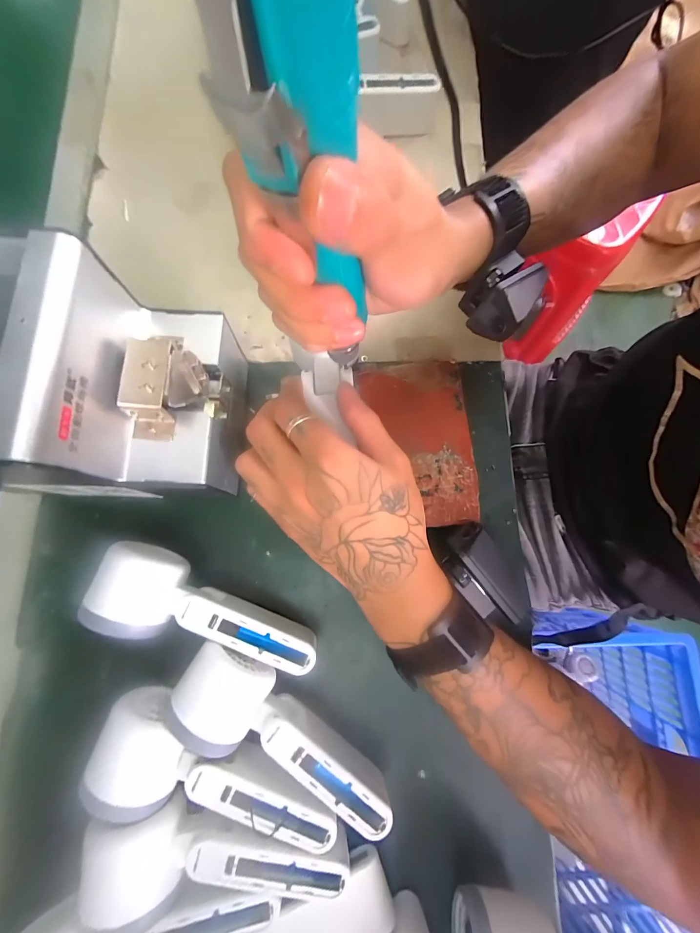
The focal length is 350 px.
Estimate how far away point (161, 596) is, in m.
0.23
